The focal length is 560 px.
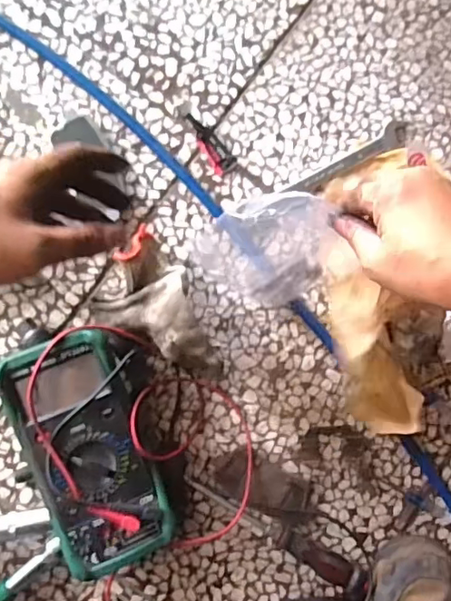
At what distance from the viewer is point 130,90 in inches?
22.28

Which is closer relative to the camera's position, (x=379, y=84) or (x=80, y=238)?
(x=80, y=238)

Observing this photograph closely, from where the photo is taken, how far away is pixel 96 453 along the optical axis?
1.566ft

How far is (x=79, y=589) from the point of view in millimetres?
528

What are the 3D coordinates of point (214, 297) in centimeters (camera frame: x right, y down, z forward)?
(-1.0, -0.3, 56.0)

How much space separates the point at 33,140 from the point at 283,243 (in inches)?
10.40

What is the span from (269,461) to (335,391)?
9.7 centimetres

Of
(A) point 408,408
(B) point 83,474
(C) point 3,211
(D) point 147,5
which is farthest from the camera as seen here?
(D) point 147,5

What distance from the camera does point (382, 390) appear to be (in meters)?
0.549

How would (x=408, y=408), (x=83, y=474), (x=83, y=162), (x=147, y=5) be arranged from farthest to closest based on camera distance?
(x=147, y=5), (x=408, y=408), (x=83, y=474), (x=83, y=162)

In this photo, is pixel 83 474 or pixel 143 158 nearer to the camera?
pixel 83 474

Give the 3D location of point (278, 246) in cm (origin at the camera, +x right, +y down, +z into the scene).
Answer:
(5.5, -5.5, 56.8)

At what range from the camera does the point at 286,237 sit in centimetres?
56.9

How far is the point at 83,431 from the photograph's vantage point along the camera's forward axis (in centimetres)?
47.5

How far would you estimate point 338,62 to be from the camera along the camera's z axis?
0.589 metres

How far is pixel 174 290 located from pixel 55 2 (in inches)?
12.69

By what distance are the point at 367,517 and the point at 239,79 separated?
469mm

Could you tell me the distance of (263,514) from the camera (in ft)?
1.771

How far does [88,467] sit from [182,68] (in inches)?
15.56

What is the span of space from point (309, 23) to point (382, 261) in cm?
36.5

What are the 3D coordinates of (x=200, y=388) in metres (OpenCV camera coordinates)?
(-0.024, 0.087, 0.549)

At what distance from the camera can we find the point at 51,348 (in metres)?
0.467

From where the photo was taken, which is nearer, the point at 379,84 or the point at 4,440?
the point at 4,440
